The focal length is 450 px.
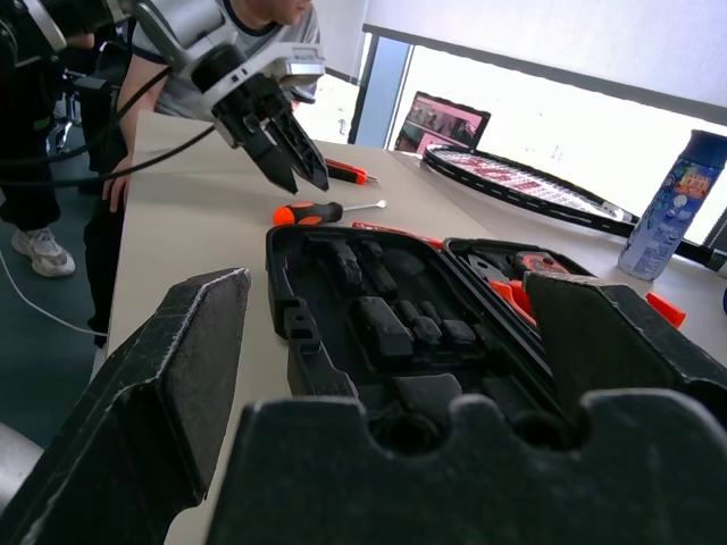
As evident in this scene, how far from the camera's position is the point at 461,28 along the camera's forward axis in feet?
3.669

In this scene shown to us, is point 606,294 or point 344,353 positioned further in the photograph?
point 344,353

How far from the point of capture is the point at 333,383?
0.195m

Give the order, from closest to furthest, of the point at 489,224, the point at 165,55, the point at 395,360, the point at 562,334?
the point at 562,334, the point at 395,360, the point at 165,55, the point at 489,224

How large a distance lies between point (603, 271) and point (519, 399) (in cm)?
31.2

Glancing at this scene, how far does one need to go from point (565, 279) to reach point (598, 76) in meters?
0.907

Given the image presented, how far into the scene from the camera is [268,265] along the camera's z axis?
27.1cm

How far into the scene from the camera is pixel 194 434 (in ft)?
0.212

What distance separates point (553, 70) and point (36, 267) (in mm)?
1613

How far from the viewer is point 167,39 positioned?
333 millimetres

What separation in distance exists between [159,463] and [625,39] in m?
0.969

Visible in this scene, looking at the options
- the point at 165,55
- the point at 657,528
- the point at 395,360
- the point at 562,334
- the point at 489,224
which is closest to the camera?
the point at 657,528

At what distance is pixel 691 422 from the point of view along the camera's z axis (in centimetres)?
4.4

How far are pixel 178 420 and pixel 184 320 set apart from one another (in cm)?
1.5

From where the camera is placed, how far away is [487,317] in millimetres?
285

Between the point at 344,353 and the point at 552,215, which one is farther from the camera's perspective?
the point at 552,215

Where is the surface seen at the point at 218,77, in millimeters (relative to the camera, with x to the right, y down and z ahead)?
(-110, -152, 349)

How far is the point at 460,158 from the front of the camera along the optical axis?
2.316ft

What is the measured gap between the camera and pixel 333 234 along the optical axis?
1.106ft

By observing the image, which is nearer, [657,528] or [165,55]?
[657,528]

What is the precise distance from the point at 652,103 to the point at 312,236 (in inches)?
27.05

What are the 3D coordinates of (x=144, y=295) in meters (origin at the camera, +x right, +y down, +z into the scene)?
(-0.123, 0.014, 0.255)

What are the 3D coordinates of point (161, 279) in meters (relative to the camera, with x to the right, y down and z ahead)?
(-0.121, 0.005, 0.274)
